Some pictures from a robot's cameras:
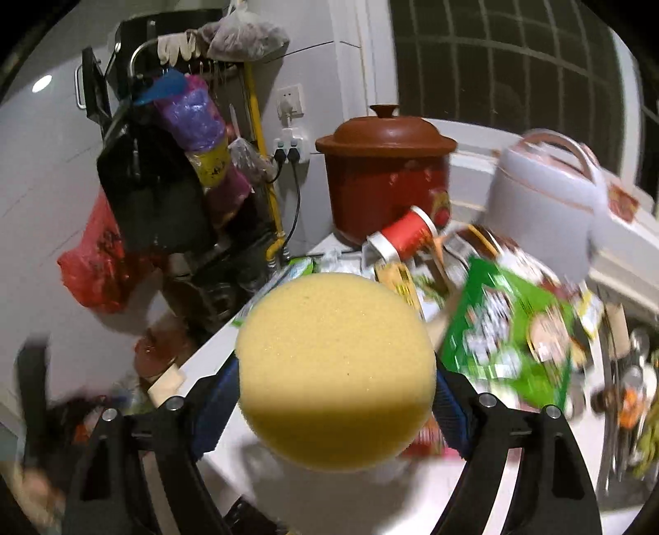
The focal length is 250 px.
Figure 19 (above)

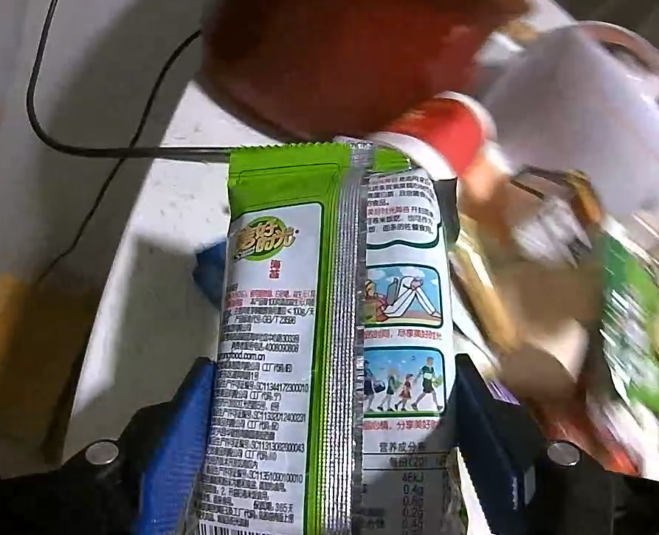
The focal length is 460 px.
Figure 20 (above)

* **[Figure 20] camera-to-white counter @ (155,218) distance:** 23 centimetres
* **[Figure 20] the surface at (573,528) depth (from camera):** 6 centimetres
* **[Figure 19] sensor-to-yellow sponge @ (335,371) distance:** 8 centimetres
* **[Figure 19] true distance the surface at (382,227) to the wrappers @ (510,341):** 25 centimetres
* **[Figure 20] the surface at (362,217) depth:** 13 centimetres
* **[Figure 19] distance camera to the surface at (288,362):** 9 centimetres
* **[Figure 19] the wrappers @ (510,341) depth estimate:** 16 centimetres
